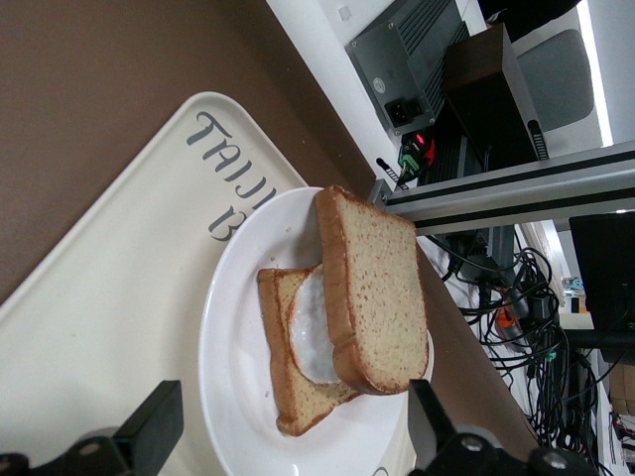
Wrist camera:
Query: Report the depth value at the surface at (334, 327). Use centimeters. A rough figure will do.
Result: about 25 centimeters
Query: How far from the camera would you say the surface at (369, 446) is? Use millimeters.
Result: about 325 millimeters
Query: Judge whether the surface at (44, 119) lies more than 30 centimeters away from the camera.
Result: nope
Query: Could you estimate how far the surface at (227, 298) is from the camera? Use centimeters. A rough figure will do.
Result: about 24 centimeters
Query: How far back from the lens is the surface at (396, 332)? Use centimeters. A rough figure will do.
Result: about 28 centimeters
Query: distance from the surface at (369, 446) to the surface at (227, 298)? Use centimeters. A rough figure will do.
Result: about 19 centimeters
